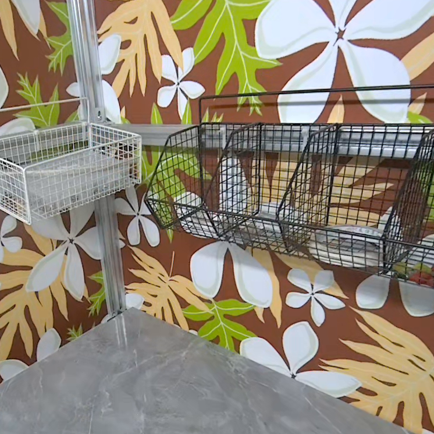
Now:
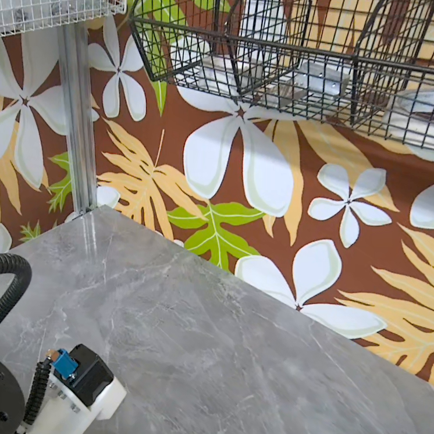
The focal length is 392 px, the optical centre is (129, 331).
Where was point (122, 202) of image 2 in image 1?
[146, 304]
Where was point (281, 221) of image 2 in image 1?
[268, 310]
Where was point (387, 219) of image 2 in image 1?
[342, 304]
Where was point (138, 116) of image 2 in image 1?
[154, 243]
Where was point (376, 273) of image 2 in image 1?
[344, 344]
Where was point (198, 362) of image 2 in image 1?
[213, 422]
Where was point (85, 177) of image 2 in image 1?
[116, 287]
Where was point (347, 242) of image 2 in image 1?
[318, 322]
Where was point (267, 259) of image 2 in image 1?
[262, 339]
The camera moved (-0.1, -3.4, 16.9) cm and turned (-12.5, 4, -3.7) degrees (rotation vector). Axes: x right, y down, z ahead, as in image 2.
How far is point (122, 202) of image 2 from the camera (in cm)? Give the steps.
Match in image 1: (146, 304)
Lens distortion: small, but non-square pixels can throw off triangulation
Depth by eye: about 77.6 cm
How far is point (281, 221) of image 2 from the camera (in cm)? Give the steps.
Match in image 1: (268, 310)
Lens distortion: small, but non-square pixels can throw off triangulation
Depth by eye: about 55.9 cm
